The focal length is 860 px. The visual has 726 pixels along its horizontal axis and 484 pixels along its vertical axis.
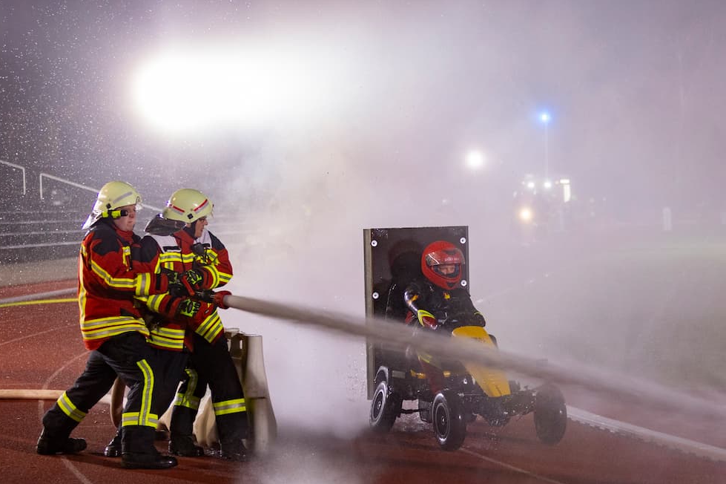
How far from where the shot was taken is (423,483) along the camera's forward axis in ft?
18.4

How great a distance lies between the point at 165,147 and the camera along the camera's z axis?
126 feet

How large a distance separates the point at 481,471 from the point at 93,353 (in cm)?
285

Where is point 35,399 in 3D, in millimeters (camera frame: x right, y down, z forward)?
(-3123, 1499, 8277)

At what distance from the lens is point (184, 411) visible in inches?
259

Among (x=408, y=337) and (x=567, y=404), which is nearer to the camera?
(x=408, y=337)

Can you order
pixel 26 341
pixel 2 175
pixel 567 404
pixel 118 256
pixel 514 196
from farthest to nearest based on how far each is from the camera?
pixel 514 196, pixel 2 175, pixel 26 341, pixel 567 404, pixel 118 256

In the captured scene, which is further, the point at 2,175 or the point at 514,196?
the point at 514,196

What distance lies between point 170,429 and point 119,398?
696 millimetres

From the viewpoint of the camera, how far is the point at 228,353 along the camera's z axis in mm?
6449

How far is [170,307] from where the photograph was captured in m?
6.02

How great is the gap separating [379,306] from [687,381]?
416cm

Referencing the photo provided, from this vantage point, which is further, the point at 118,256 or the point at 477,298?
the point at 477,298

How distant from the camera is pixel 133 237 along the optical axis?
6.27m

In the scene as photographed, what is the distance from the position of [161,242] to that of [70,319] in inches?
188

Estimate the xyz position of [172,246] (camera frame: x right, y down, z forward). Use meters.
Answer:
(-1.37, 0.04, 6.25)

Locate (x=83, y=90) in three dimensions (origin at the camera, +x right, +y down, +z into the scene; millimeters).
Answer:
(-11658, -6320, 36381)

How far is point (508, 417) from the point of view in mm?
6447

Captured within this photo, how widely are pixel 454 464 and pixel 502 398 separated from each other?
0.62 metres

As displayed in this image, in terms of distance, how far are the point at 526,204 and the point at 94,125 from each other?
18654 mm

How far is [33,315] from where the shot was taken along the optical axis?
15371 mm

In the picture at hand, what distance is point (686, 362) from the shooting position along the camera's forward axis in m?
10.7

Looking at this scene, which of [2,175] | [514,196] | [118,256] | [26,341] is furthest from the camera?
[514,196]
